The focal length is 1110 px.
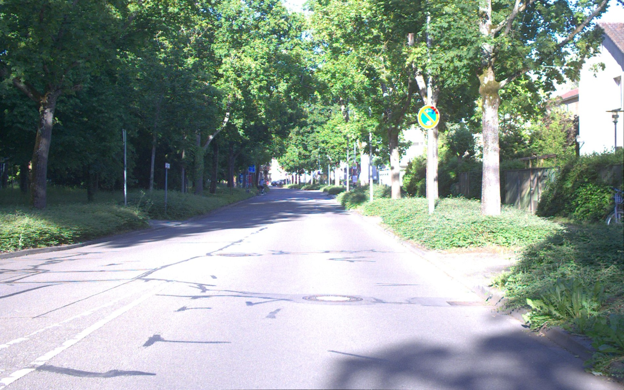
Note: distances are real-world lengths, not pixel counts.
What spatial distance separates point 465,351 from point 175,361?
265cm

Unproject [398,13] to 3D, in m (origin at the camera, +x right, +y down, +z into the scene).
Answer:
(2.95, -5.91, 37.25)

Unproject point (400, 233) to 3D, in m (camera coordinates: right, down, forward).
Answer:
(2.53, 1.17, 31.06)

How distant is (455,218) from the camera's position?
79.6ft

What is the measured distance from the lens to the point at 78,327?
11043 mm

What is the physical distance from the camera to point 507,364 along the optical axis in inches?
374

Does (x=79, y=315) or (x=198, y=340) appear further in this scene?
(x=79, y=315)

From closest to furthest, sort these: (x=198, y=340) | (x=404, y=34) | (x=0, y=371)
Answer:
(x=0, y=371) → (x=198, y=340) → (x=404, y=34)

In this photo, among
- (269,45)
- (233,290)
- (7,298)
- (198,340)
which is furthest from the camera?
(269,45)

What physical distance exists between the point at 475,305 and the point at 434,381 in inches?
229

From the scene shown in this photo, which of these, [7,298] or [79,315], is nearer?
[79,315]

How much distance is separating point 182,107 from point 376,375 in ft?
130

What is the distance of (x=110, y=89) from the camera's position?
49.2 metres

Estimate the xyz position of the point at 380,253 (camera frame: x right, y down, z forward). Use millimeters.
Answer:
(1501, 1308, 23570)

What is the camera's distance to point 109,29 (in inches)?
1313

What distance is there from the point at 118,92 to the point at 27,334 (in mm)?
38425

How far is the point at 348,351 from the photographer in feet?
32.8

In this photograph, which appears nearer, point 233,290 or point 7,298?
point 7,298

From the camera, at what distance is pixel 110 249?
25.3 meters

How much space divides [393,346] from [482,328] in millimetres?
1828

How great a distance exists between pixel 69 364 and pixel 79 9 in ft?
65.2

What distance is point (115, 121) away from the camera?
49.1 meters

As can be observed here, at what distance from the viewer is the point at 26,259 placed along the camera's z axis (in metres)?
22.0
